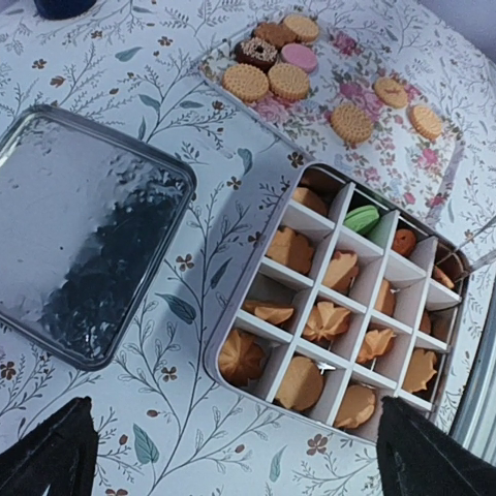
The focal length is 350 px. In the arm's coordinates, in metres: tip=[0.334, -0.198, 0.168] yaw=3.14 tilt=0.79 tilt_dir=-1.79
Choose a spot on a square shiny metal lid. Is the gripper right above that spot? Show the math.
Square shiny metal lid: pixel (56, 237)
Spot straight below the gripper: (191, 381)
Error right in the picture ≈ -0.113 m
Error up in the picture ≈ 0.106 m
Picture right, in the arm's axes = (cos(yaw), sin(yaw)) = (cos(3.14), sin(3.14)) = (-1.000, 0.002)
Picture up, in the arm's axes = (-sin(yaw), cos(yaw)) = (-0.002, -1.000)
Move = error right × picture right + error up × picture up = -0.113 × (-1.000, 0.002) + 0.106 × (-0.002, -1.000) = (0.113, -0.106) m
New position = tip + move = (0.334, -0.198) + (0.113, -0.106) = (0.447, -0.304) m
Length of the move = √(0.113² + (-0.106)²) = 0.155 m
Lined up (within 0.02 m)? 0.155 ≥ 0.02, so no
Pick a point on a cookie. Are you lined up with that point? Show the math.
Cookie: pixel (244, 80)
Spot straight below the gripper: (191, 381)
Error right in the picture ≈ 0.041 m
Error up in the picture ≈ 0.279 m
Picture right, in the arm's axes = (cos(yaw), sin(yaw)) = (cos(3.14), sin(3.14)) = (-1.000, 0.002)
Picture up, in the arm's axes = (-sin(yaw), cos(yaw)) = (-0.002, -1.000)
Move = error right × picture right + error up × picture up = 0.041 × (-1.000, 0.002) + 0.279 × (-0.002, -1.000) = (-0.042, -0.279) m
New position = tip + move = (0.334, -0.198) + (-0.042, -0.279) = (0.292, -0.477) m
Length of the move = √((-0.042)² + (-0.279)²) = 0.282 m
Lined up (within 0.02 m)? 0.282 ≥ 0.02, so no
